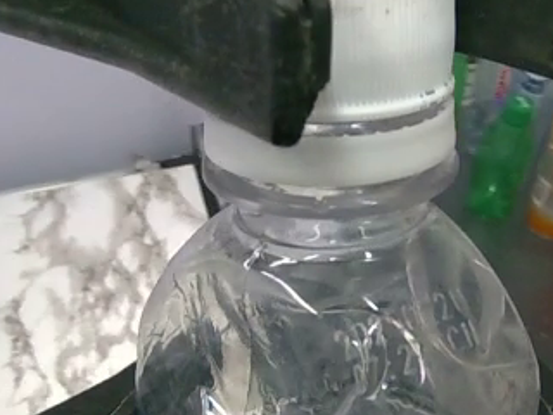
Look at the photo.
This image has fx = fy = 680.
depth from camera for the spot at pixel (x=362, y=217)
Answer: 0.08 m
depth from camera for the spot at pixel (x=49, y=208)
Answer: 0.80 m
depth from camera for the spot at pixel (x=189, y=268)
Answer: 0.10 m
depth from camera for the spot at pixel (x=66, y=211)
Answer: 0.80 m
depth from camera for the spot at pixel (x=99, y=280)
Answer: 0.73 m
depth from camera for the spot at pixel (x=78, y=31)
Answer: 0.09 m
